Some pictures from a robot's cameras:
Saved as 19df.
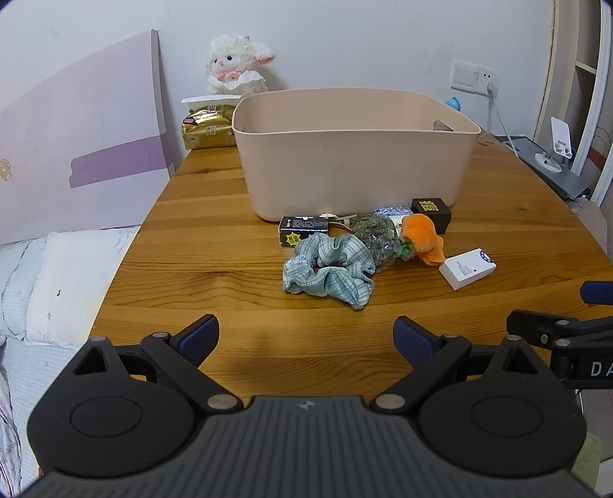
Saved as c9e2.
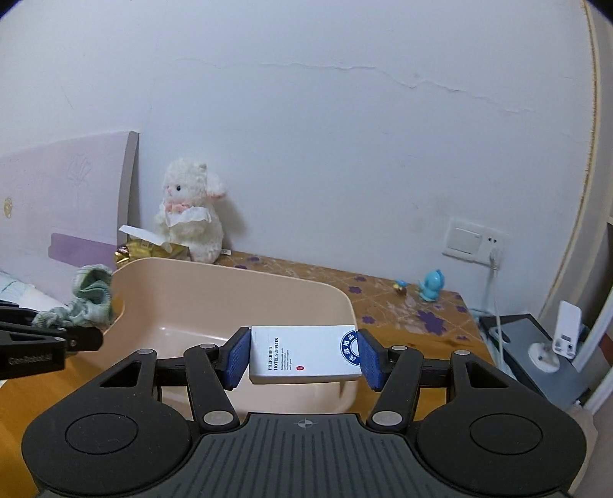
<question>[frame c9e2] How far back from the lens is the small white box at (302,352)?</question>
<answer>The depth of the small white box at (302,352) is 12.5cm.</answer>
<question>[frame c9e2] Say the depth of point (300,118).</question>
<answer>Seen from the camera, point (300,118) lies at a depth of 53.7cm.</answer>
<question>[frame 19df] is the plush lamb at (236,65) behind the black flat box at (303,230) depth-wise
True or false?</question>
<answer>true</answer>
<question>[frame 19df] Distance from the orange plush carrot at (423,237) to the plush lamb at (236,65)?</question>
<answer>As the crow flies, the plush lamb at (236,65) to the orange plush carrot at (423,237) is 54.3cm.</answer>
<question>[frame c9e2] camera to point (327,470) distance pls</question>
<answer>The distance between the lens and point (327,470) is 4.2cm.</answer>
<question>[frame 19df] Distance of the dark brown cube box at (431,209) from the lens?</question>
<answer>The dark brown cube box at (431,209) appears at a camera distance of 30.5cm.</answer>
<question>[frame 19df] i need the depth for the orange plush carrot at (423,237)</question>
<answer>The depth of the orange plush carrot at (423,237) is 23.4cm.</answer>
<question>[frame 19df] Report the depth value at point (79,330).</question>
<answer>The estimated depth of point (79,330) from the camera is 55.3cm.</answer>
